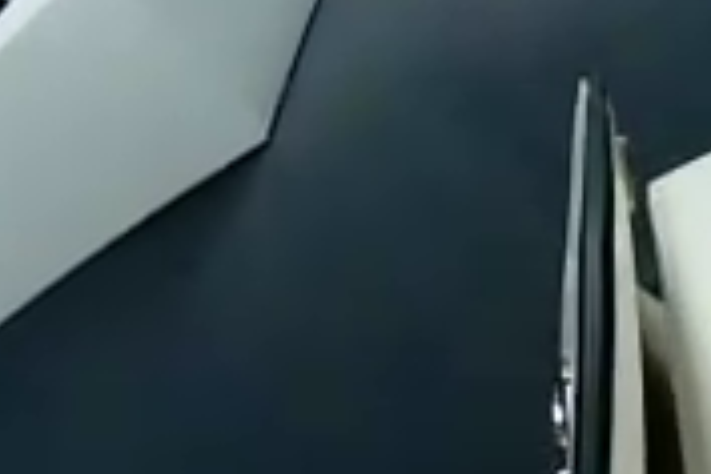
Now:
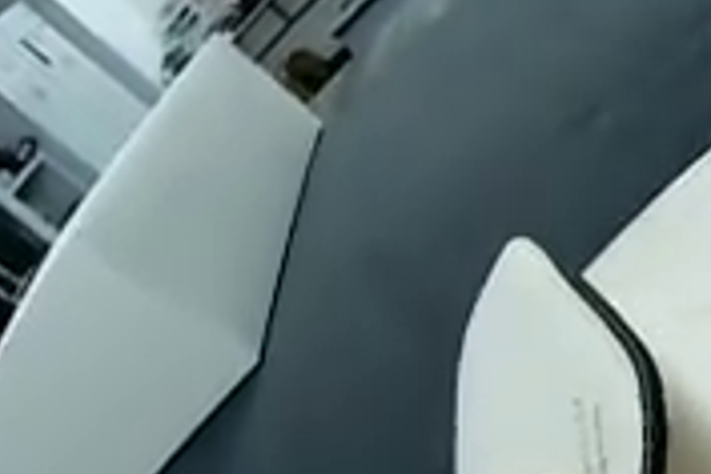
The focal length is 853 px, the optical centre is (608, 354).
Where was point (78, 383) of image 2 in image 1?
[52, 125]
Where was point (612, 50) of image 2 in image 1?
out of view
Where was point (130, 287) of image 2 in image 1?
[146, 29]
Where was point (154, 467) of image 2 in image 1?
[109, 234]
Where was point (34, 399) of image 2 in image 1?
out of view
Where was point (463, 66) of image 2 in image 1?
out of view
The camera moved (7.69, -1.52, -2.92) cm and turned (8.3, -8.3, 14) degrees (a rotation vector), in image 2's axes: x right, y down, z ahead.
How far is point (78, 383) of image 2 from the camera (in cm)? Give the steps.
Same point in image 1: (52, 125)
Lens distortion: too large to triangulate
Depth ≈ 48.7 cm
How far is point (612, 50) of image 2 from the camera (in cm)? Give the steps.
Same point in image 1: out of view, so can't triangulate
Depth ≈ 41.9 cm
